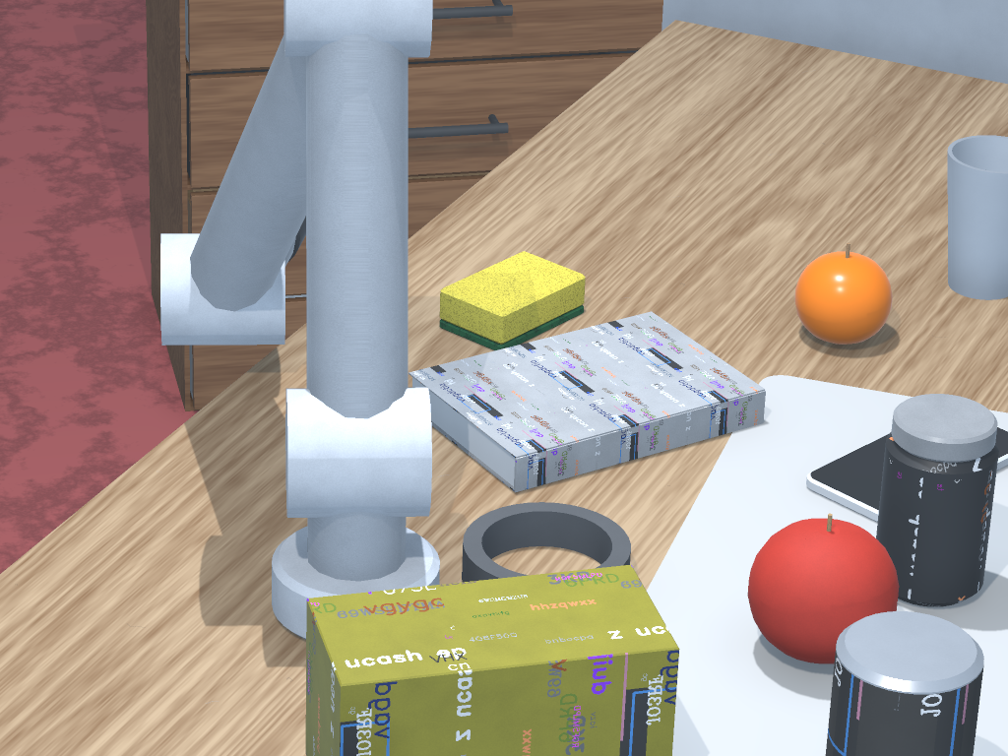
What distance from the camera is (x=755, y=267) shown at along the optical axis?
88.24 inches

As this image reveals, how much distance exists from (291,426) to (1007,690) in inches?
16.61

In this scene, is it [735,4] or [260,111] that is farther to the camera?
[735,4]

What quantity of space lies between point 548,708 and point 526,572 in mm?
262

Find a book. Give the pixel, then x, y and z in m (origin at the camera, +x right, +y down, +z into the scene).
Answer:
[588, 400], at (0.053, 0.014, 1.997)

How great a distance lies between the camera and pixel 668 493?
6.381ft

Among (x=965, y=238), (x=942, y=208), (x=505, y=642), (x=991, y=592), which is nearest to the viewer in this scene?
(x=505, y=642)

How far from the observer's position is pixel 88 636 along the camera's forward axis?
1.776 metres

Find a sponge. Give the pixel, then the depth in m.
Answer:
(512, 301), 2.110 m

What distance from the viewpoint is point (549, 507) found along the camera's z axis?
1.876 meters

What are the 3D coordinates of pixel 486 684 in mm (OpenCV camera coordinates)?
(-9, 153, 1582)

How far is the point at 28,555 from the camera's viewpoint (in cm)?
185.3

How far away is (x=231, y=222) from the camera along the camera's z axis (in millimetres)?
1922

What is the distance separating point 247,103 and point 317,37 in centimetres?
159.7

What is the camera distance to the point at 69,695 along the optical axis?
1722mm

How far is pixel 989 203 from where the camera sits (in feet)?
7.102

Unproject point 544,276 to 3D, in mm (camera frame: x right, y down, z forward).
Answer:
(28, -69, 2147)

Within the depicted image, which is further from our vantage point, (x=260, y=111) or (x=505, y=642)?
(x=260, y=111)

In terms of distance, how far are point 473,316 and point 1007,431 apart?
1.186 ft
